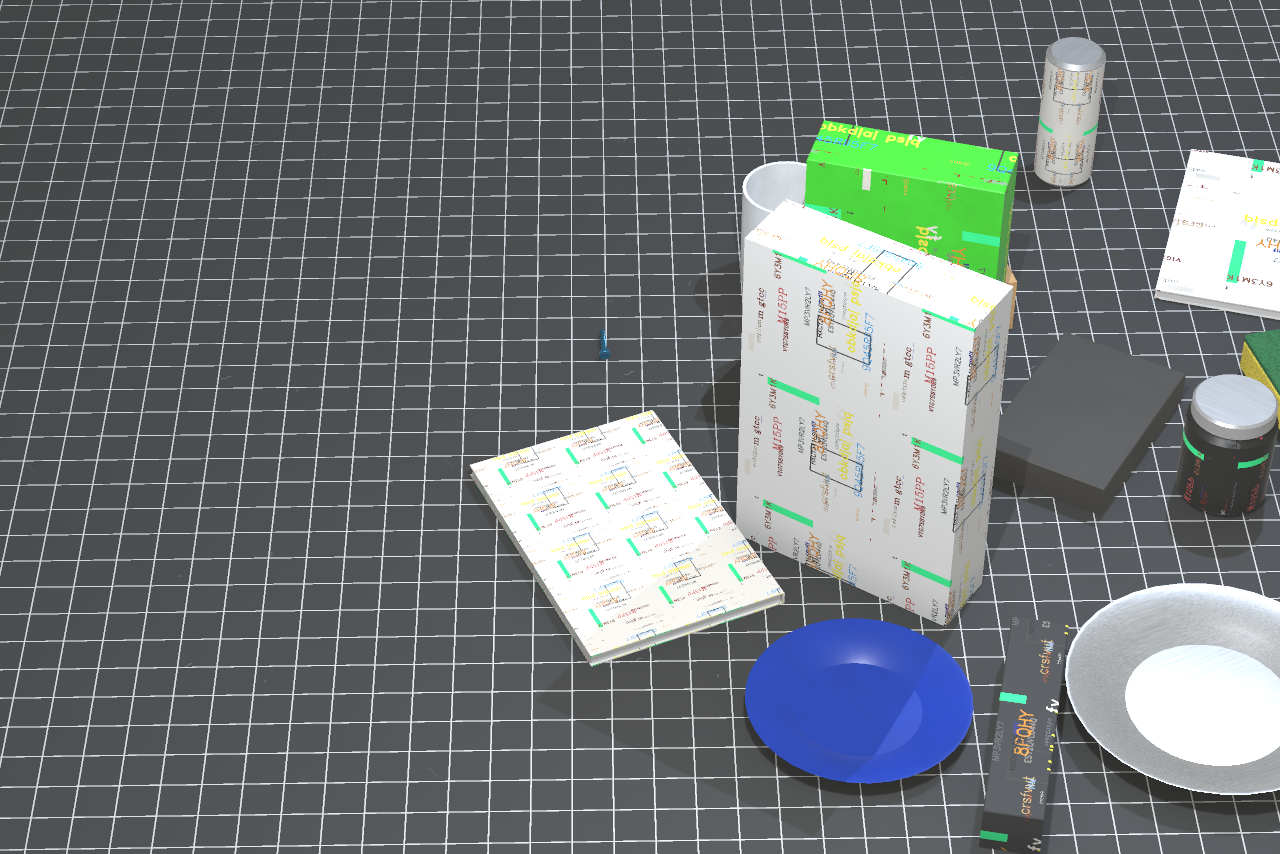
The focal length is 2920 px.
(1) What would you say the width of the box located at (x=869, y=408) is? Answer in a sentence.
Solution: I'd put it at 0.20 metres.
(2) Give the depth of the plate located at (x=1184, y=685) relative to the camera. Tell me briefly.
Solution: Maybe 2.19 metres.
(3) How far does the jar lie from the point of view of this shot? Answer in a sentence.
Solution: The camera is 2.29 metres from the jar.
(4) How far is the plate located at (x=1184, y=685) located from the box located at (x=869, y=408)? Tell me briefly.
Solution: Approximately 0.32 metres.
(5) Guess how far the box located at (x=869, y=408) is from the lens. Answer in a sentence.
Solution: The camera is 2.16 metres from the box located at (x=869, y=408).
